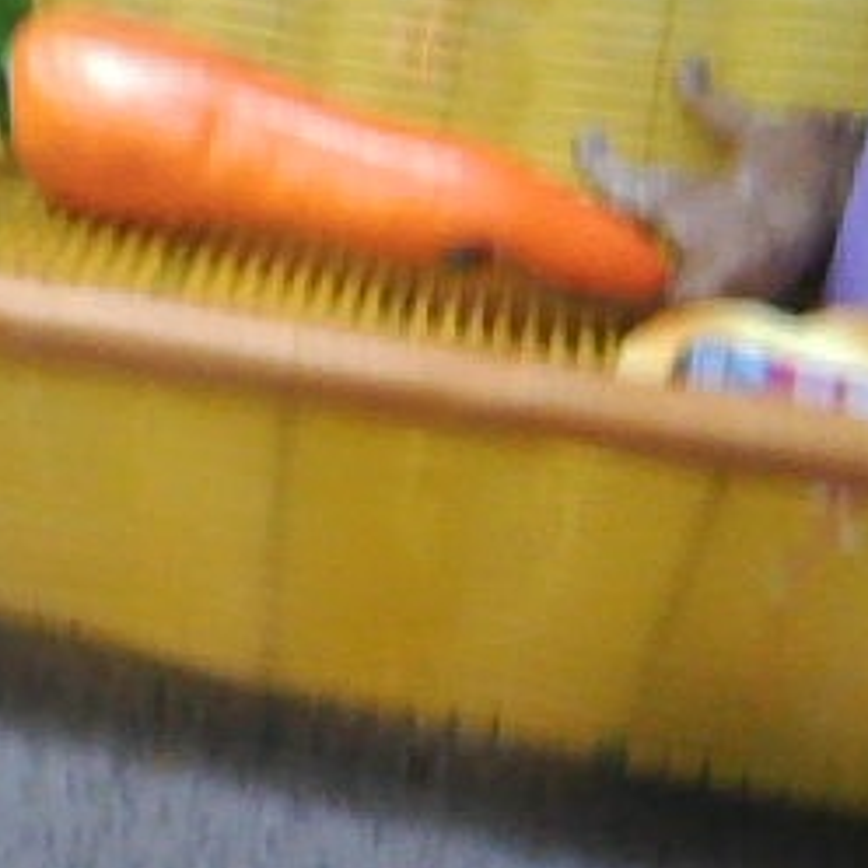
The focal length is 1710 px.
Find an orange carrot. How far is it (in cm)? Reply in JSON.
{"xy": [145, 127], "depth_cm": 35.2}
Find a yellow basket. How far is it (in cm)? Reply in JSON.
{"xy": [344, 481], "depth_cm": 18.8}
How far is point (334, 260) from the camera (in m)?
0.357
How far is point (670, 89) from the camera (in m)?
0.400
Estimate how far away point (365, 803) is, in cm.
22.7
